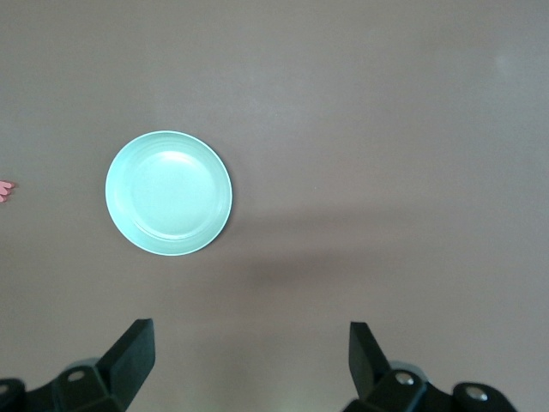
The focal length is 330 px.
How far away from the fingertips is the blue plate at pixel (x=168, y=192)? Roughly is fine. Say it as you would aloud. forty-two centimetres
